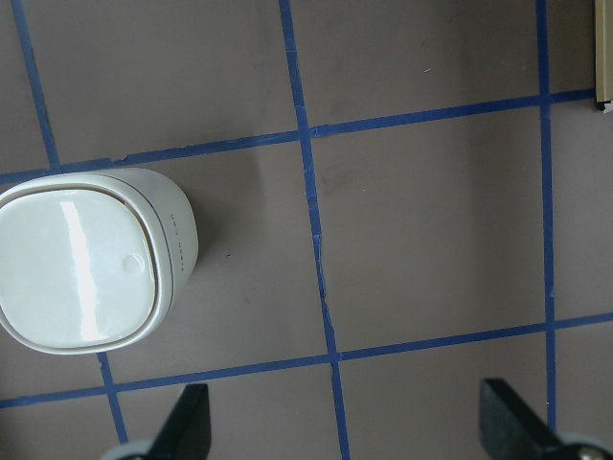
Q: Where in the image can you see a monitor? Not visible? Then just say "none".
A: none
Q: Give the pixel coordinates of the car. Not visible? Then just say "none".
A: none
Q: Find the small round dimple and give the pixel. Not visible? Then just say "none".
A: (134, 262)
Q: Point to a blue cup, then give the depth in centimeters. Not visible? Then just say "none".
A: none
